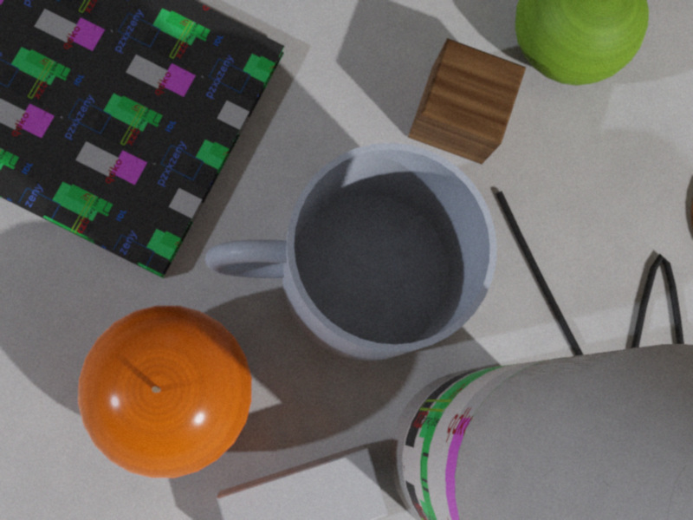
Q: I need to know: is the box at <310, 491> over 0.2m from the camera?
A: yes
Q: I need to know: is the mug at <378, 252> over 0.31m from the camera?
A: yes
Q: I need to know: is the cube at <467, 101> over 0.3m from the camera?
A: yes
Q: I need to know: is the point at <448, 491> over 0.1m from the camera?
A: yes
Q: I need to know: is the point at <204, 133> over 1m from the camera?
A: no
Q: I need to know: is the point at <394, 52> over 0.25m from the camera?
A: yes
